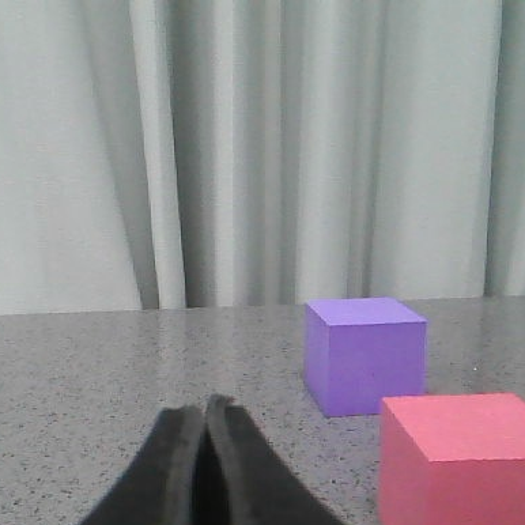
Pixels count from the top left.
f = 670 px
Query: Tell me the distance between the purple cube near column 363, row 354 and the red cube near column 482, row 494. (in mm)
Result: 166 millimetres
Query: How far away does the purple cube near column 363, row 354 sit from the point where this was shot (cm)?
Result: 40.6 centimetres
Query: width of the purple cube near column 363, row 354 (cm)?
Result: 7.8 centimetres
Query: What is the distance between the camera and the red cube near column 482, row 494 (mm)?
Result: 244 millimetres
